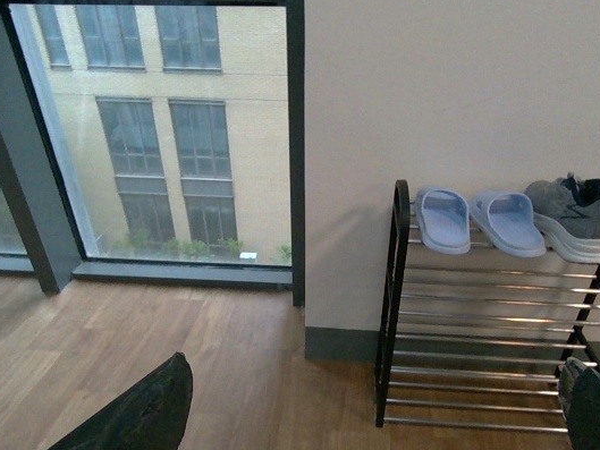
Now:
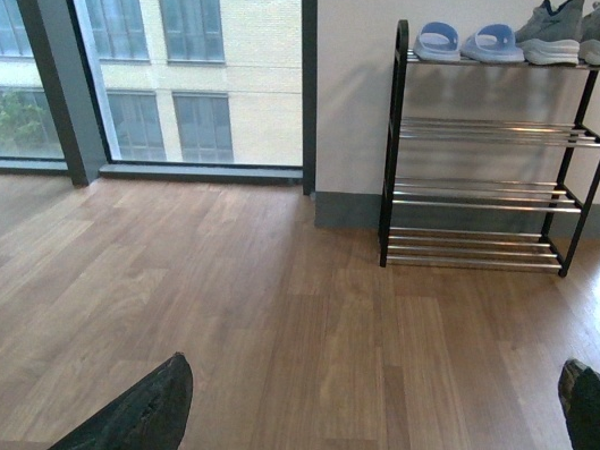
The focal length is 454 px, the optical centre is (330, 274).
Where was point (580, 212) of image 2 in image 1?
hidden
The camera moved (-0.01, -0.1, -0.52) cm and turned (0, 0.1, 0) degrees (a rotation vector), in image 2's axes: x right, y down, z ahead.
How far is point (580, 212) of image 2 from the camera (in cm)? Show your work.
In image 1: hidden, so can't triangulate
Depth ≈ 116.7 cm
